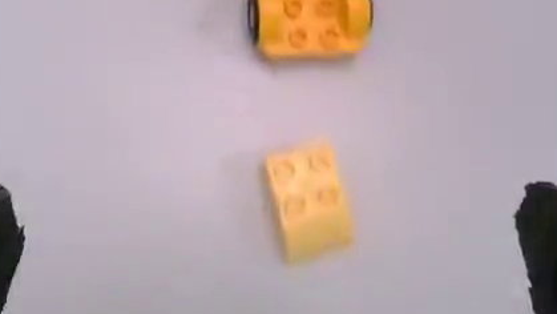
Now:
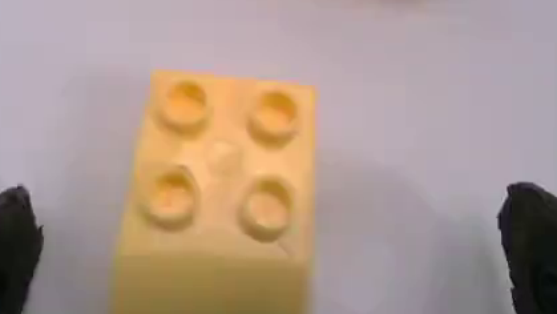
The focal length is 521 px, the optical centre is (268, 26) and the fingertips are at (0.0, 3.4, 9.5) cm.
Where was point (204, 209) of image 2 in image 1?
[307, 203]
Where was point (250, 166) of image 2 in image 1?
[317, 183]
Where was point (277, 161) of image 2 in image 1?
[326, 177]
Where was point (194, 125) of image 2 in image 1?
[290, 176]
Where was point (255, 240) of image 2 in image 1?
[328, 207]
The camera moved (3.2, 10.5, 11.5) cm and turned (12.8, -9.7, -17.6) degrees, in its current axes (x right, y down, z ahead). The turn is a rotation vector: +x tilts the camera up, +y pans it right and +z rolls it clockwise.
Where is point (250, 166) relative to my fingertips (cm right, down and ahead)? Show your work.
In image 1: (317, 183)
Lens distortion: small
Corrected for the turn = (317, 183) rotated by (-12.8, 9.7, 17.6) degrees = (341, 349)
Parallax in y = 349 - 166 = 183 px
Pixels from centre = 349 - 26 = 323 px
Depth = (focal length * move down - pixels from centre * move ahead) / parallax = (521 * 10.5 - 323 * 11.5) / 183 = (5470.5 - 3714.5) / 183 = 1756 / 183 = 9.6 cm
Right of the camera = (x - centre x) * depth / focal length = (250 - 268) * 9.6 / 521 = -0.3 cm
Down from the camera = (y - centre y) * depth / focal length = (166 - 26) * 9.6 / 521 = 2.6 cm
Offset = (right, down, depth) - fingertips = (-0.3, 2.6, 9.6) - (0.0, 3.4, 9.5) = (-0.3, -0.8, 0.1) cm
Between the fingers? yes
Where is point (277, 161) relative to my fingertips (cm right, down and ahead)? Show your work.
In image 1: (326, 177)
Lens distortion: small
Corrected for the turn = (326, 177) rotated by (-12.8, 9.7, 17.6) degrees = (352, 346)
Parallax in y = 346 - 161 = 185 px
Pixels from centre = 346 - 26 = 320 px
Depth = (focal length * move down - pixels from centre * move ahead) / parallax = (521 * 10.5 - 320 * 11.5) / 185 = (5470.5 - 3680) / 185 = 1790.5 / 185 = 9.7 cm
Right of the camera = (x - centre x) * depth / focal length = (277 - 268) * 9.7 / 521 = 0.2 cm
Down from the camera = (y - centre y) * depth / focal length = (161 - 26) * 9.7 / 521 = 2.5 cm
Offset = (right, down, depth) - fingertips = (0.2, 2.5, 9.7) - (0.0, 3.4, 9.5) = (0.2, -0.9, 0.2) cm
Between the fingers? maybe
